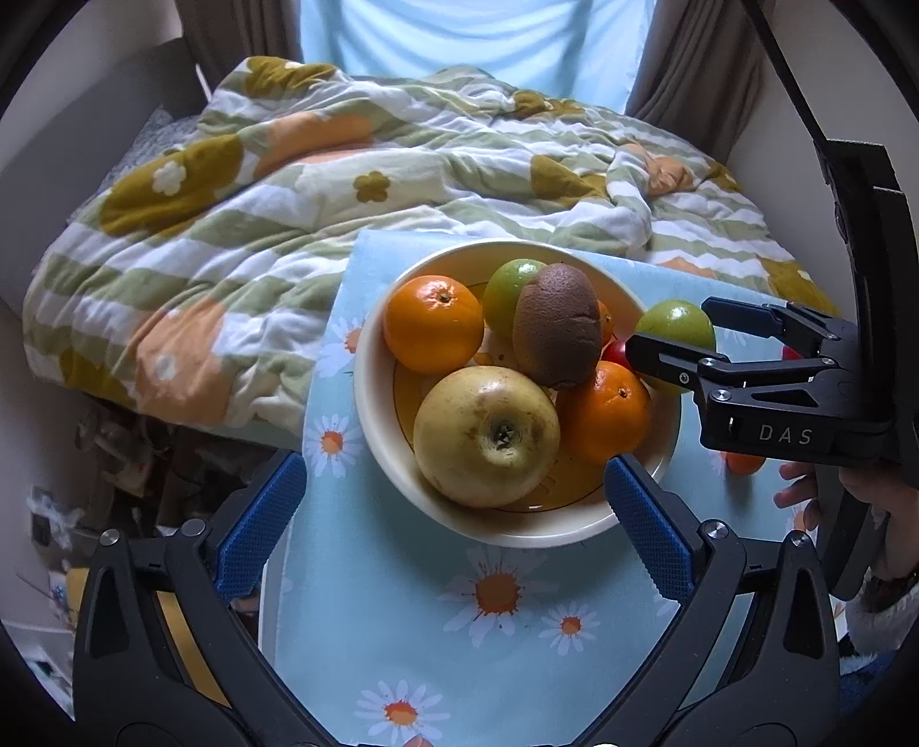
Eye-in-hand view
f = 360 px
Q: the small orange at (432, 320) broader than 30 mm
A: yes
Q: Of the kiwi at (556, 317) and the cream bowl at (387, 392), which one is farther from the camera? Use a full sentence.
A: When the cream bowl at (387, 392) and the kiwi at (556, 317) are compared by camera distance, the farther is the cream bowl.
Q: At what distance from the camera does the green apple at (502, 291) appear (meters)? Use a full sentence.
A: The estimated depth of the green apple at (502, 291) from the camera is 0.203 m.
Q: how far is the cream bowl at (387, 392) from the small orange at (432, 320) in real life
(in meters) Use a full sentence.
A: The small orange at (432, 320) and the cream bowl at (387, 392) sit about 0.053 m from each other.
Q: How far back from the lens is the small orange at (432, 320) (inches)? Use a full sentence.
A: The camera sees the small orange at (432, 320) at a depth of 7.3 in.
